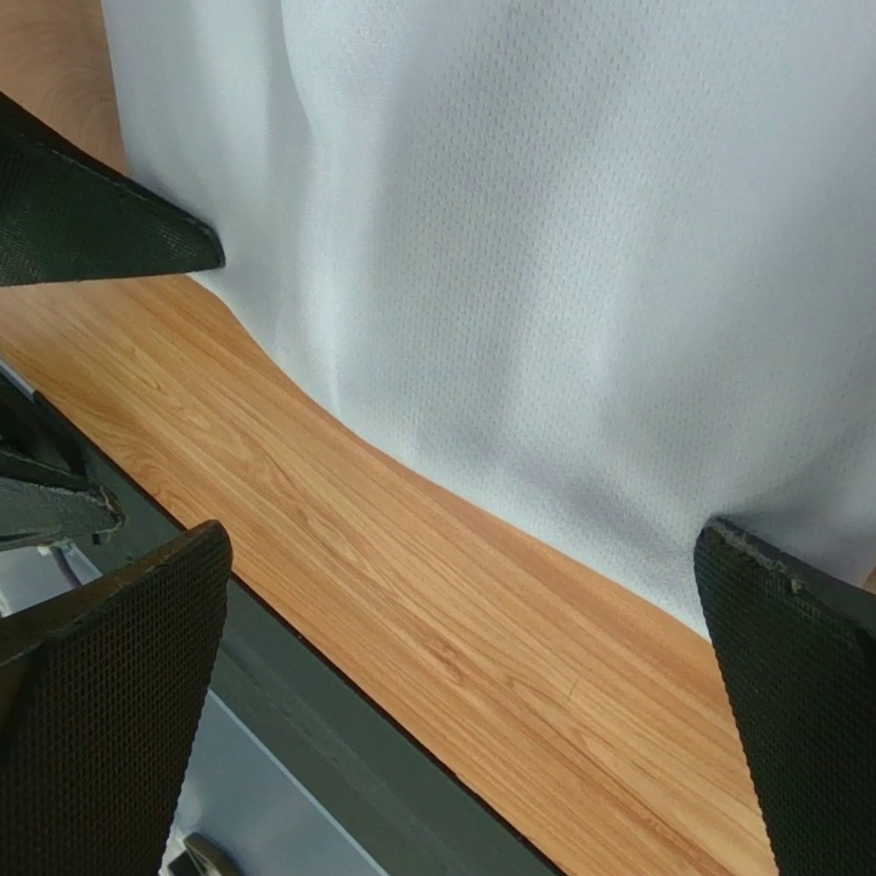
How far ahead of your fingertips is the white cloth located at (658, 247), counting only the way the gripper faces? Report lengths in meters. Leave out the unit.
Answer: 0.023
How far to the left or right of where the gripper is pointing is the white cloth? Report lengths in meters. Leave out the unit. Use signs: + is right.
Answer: +0.031
